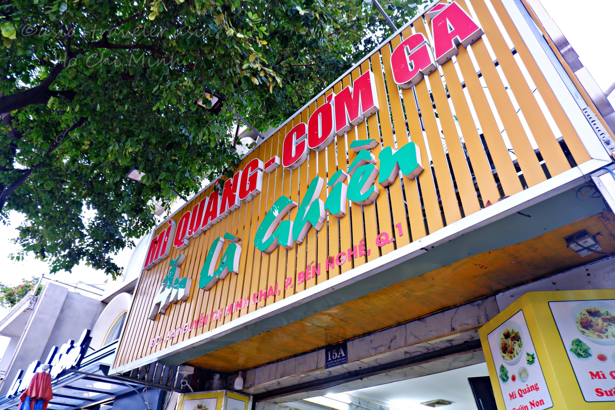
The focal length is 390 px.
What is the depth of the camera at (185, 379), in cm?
414.0
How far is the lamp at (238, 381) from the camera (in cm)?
404.5
